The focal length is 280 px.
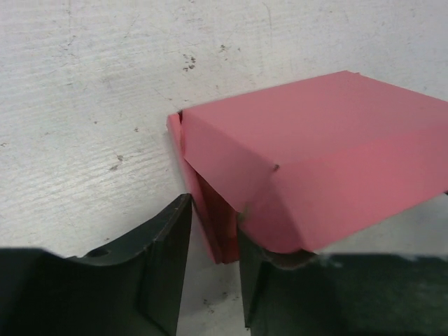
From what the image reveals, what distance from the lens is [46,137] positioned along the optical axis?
0.15 m

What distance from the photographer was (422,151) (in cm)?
10.4

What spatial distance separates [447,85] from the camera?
0.775ft

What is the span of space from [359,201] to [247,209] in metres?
0.04

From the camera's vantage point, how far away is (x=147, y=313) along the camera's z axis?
69 millimetres

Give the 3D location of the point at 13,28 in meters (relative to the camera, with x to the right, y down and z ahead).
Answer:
(-0.118, -0.081, 0.154)

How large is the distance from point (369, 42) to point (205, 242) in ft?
0.67

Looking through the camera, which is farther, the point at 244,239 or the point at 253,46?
the point at 253,46

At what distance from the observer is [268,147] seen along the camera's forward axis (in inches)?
3.96

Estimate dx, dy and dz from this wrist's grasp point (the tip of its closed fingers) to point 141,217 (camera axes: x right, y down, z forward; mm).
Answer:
(-42, 10, 10)

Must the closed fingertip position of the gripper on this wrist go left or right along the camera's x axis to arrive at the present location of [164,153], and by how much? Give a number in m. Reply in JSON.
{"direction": "left", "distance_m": 0.030}

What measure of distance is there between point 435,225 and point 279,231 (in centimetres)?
19.7

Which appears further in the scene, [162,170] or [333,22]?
[333,22]

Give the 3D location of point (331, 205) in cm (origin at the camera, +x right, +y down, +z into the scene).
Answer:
(3.5, 1.1, 8.9)

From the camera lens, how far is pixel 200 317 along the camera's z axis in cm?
16.1

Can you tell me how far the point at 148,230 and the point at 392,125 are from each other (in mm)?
104

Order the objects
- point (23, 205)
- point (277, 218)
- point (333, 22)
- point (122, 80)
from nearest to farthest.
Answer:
point (277, 218) < point (23, 205) < point (122, 80) < point (333, 22)

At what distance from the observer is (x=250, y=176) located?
10.1cm

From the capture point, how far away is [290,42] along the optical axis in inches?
7.88

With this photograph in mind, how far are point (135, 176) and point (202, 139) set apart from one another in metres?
0.05

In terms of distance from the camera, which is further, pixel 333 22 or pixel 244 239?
pixel 333 22

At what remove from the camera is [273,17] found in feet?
0.65

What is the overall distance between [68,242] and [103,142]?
0.06 meters

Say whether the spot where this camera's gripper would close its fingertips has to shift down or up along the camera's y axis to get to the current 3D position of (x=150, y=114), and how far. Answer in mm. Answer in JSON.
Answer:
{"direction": "up", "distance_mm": 51}

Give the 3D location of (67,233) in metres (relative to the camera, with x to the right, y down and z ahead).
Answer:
(-0.085, 0.034, 0.149)

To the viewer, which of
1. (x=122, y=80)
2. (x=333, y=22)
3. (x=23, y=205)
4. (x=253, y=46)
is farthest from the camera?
(x=333, y=22)

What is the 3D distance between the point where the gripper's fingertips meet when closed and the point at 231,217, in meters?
0.02
